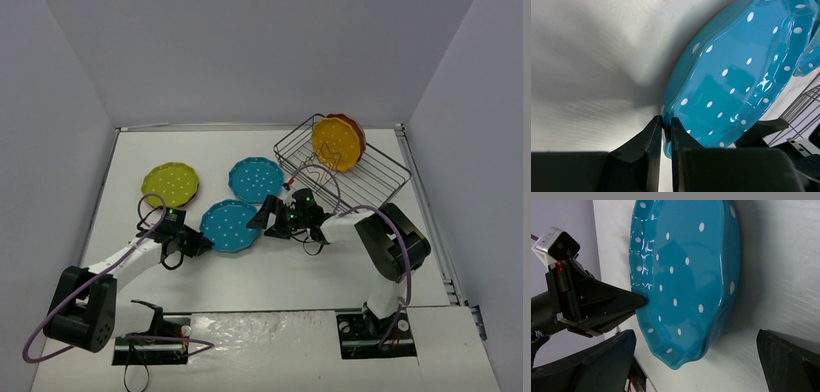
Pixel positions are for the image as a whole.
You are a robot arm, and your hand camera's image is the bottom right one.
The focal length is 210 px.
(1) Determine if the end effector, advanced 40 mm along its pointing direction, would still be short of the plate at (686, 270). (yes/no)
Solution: yes
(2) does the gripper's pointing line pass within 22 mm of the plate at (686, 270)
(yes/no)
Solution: yes
